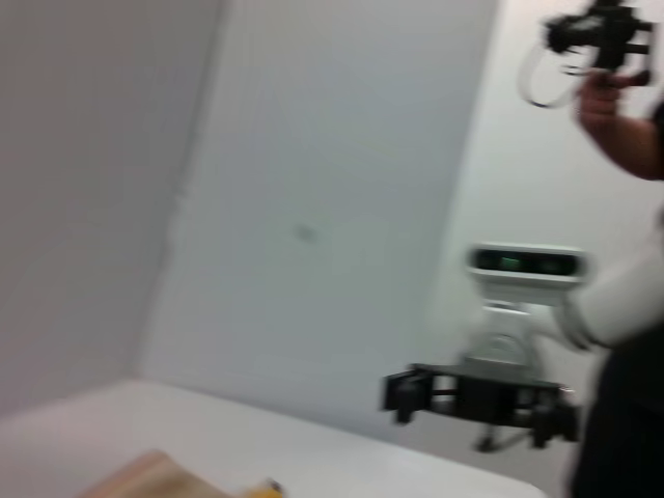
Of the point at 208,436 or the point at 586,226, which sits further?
the point at 586,226

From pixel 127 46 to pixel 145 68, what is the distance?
5.4 cm

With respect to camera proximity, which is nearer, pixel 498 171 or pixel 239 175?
pixel 239 175

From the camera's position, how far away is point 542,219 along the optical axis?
1512 mm

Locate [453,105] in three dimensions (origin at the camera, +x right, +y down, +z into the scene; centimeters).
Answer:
(18.8, -21.5, 92.7)

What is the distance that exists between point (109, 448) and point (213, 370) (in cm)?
28.8

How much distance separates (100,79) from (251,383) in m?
0.458

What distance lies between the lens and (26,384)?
73.2 centimetres

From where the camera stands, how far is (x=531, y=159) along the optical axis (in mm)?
1524

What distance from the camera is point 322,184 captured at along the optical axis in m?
0.925

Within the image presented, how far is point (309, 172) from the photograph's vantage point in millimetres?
929

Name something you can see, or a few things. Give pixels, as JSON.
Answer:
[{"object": "bag", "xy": [157, 480]}]

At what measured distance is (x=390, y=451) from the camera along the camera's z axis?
823mm

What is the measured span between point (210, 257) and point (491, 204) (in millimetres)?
809

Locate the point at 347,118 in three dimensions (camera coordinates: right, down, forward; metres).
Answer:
(0.032, -0.196, 0.928)

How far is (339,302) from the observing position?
0.911 meters

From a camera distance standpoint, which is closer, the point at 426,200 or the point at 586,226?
the point at 426,200

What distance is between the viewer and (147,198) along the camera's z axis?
0.920m
